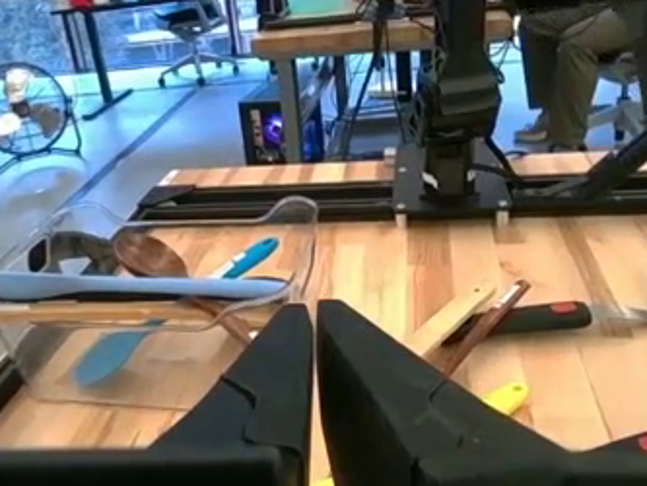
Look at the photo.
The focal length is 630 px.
From the camera, how far is the point at <337, 10>?
Options: 3.60 m | 1.93 m
1.93 m
Is the point at <348, 49> in excess of 1 m from the lens?
Options: No | Yes
Yes
Which lies at a shorter distance from the camera: the point at <500, 154> or the point at <102, 172>?
Options: the point at <102, 172> | the point at <500, 154>
the point at <500, 154>
What distance is the point at <47, 210> from the camera at?
Options: 4.67 m | 7.25 m | 11.25 m | 3.01 m
3.01 m
How far is the point at <24, 405> from me, looking through this camera?
Options: 0.49 m | 0.94 m
0.49 m
In this picture, how far from the camera is the point at <475, 372>?
Options: 0.35 m | 0.49 m
0.49 m
What's the as-the-crow-flies distance from the point at <47, 210> to the point at <475, 372>?
Options: 7.90 m | 1.79 m | 4.82 m | 2.94 m
2.94 m
